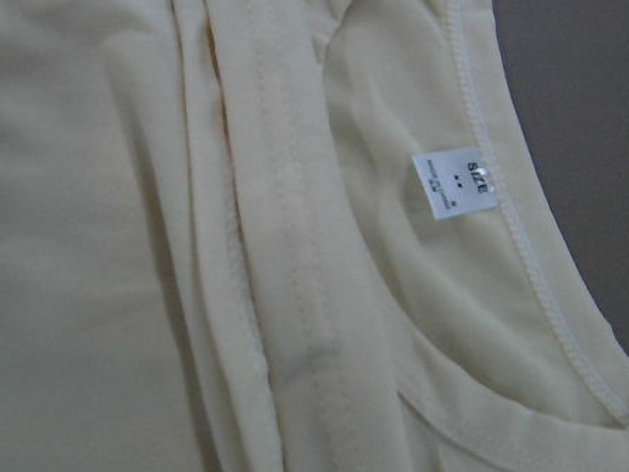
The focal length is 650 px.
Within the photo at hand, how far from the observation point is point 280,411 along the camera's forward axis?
0.568ft

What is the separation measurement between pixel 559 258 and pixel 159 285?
122mm

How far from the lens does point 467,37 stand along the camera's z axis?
21.3 centimetres

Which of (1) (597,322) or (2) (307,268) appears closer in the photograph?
(2) (307,268)

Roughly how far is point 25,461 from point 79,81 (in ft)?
0.34

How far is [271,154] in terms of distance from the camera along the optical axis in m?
0.19

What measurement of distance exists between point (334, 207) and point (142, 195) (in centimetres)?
5.5

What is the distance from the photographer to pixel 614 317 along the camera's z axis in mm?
209

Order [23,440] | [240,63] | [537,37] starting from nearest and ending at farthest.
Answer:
[23,440], [240,63], [537,37]

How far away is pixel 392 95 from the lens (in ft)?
0.66

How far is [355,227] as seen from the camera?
189mm

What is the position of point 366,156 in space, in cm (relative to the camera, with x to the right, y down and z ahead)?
(1.5, -2.4, 19.5)

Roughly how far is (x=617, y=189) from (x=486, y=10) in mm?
72

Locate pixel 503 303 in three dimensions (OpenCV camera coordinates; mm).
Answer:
(56, 20, 200)

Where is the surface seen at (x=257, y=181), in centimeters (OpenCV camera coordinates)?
(-1.6, -1.6, 18.4)

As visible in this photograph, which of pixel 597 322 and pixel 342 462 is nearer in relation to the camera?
pixel 342 462

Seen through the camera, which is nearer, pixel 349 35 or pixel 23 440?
pixel 23 440

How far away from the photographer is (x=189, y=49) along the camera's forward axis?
18.7 cm

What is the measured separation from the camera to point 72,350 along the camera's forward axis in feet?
0.55

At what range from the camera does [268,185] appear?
184 mm

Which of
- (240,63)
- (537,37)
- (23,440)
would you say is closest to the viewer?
(23,440)

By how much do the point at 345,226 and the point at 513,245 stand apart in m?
0.06

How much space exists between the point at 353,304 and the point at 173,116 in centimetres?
7.3
